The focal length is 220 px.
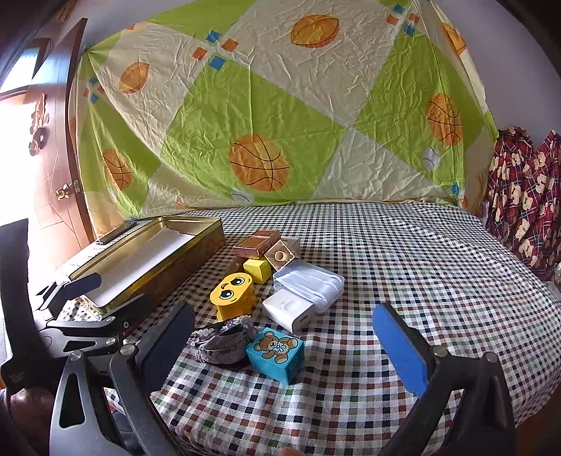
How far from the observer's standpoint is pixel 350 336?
7.68 inches

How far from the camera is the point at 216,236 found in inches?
15.05

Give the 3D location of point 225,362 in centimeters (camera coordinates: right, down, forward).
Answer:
(-5.0, 10.7, 16.4)

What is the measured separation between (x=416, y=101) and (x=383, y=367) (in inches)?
23.84

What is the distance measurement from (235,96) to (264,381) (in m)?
0.580

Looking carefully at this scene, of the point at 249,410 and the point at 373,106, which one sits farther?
the point at 373,106

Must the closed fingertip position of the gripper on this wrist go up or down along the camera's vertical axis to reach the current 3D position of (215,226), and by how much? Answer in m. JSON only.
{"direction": "up", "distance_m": 0.063}

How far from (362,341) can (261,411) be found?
11.6cm

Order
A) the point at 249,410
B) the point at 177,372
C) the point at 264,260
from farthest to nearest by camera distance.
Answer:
1. the point at 264,260
2. the point at 177,372
3. the point at 249,410

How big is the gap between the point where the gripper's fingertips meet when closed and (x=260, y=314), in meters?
0.120

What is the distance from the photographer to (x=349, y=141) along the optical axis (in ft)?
1.580

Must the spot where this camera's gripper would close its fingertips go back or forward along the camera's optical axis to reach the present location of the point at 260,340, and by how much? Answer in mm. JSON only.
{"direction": "forward", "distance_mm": 39}

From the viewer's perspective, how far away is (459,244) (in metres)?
0.312

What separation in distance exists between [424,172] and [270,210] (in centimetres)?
45.2

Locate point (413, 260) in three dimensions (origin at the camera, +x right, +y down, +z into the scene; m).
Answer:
(0.208, 0.030, 0.299)

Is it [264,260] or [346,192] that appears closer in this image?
[264,260]

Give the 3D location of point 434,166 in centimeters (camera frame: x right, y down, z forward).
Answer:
(42.5, -21.0, 47.0)

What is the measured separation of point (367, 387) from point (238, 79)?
0.635 metres

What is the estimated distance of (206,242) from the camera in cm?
35.5

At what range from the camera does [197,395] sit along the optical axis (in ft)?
0.466

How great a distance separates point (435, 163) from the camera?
0.465m

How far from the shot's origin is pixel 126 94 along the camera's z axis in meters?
0.427

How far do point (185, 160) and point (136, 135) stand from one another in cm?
22.0

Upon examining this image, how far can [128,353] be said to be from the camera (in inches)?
2.31

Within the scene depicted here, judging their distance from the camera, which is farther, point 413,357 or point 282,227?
point 282,227

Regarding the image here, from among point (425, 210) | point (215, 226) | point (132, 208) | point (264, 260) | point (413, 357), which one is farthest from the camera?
point (132, 208)

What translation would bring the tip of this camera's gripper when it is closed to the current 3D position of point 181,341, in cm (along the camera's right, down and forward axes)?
(-4.9, 1.1, -4.3)
